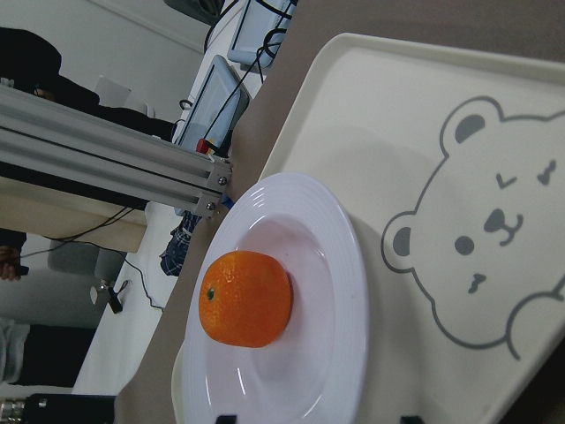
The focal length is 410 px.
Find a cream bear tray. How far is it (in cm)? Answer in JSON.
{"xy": [436, 143], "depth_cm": 23.2}
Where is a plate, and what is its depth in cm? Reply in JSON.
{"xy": [305, 377], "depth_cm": 25.2}
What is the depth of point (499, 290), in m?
0.18
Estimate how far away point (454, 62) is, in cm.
23.2
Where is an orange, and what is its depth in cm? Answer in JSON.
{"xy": [245, 291], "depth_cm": 26.2}
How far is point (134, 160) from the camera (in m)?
0.41
